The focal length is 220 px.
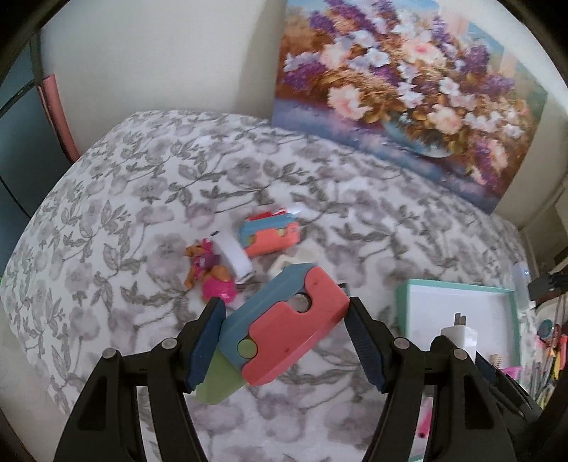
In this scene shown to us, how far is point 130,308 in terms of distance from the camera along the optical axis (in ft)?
0.692

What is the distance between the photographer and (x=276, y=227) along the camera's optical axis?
25.4cm

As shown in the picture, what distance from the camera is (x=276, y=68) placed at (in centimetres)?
37.5

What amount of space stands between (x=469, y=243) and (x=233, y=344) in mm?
436

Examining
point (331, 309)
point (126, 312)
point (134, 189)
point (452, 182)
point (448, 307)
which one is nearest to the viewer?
point (331, 309)

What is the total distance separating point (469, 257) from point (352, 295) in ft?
0.857

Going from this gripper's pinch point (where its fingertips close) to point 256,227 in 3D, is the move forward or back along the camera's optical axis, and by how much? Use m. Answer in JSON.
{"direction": "forward", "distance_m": 0.118}

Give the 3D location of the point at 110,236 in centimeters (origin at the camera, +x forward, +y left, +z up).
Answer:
(25.9, 26.7, 1.3)

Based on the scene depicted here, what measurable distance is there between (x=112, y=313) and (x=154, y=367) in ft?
0.752

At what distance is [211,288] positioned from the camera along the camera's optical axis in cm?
20.5

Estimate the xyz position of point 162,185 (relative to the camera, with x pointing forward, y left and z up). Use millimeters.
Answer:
(319, 204, 99)

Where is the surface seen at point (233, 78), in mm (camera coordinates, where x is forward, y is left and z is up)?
(414, 123, 409)

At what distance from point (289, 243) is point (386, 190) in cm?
21.6

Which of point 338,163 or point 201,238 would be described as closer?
point 201,238

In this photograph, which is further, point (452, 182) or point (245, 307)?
point (452, 182)

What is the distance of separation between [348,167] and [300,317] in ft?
1.113

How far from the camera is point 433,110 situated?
28.2 cm

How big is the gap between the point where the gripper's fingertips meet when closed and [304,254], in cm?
11.9

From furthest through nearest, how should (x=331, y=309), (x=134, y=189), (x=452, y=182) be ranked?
(x=452, y=182) > (x=134, y=189) > (x=331, y=309)

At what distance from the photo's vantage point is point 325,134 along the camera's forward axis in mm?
408

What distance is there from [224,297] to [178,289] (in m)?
0.067

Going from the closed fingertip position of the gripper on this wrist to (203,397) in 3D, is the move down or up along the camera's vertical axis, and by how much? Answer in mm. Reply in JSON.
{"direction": "down", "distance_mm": 49}

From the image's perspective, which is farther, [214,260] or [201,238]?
[201,238]

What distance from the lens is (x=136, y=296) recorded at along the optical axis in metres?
0.220

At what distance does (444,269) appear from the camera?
0.893ft

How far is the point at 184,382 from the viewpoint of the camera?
2.25 inches

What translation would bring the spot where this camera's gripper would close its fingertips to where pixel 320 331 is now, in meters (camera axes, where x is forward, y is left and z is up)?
(-0.028, -0.019, -0.009)
